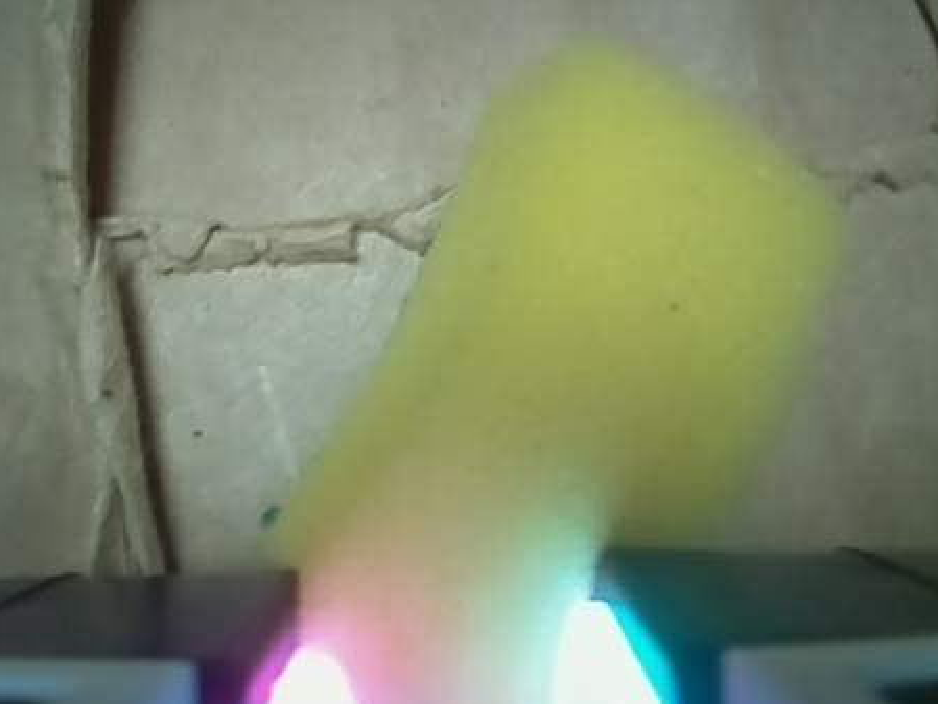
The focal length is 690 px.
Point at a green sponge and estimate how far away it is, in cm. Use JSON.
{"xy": [602, 326], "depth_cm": 7.6}
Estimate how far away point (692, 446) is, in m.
0.076
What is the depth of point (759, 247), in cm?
7.7
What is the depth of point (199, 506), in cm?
7.4
